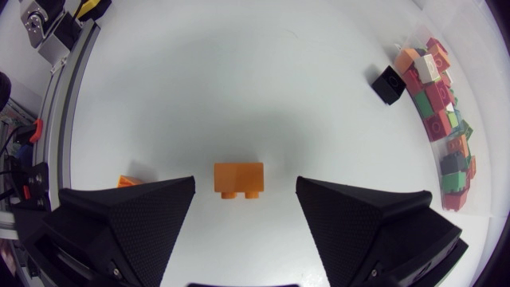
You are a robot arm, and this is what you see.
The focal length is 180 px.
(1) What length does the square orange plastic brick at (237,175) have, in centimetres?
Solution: Around 3 centimeters.
